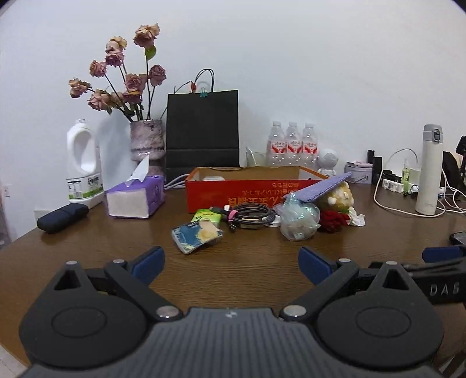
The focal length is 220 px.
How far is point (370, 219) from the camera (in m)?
0.40
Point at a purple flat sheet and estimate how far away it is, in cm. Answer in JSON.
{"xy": [323, 188], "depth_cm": 32.2}
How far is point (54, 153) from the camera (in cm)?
83.9
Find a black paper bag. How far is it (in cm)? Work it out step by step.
Location: (202, 133)
Edges: (165, 133), (238, 131)
Apparent size = √((238 - 165)² + (133 - 131)²) = 73 px
Actual size ≈ 24.8 cm
Depth = focal length · actual size / apparent size = 220 · 24.8 / 73 = 74.7 cm
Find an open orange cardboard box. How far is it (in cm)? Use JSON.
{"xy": [247, 193], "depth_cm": 46.2}
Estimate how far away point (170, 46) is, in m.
0.71
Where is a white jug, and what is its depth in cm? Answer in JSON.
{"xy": [83, 162], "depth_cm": 49.3}
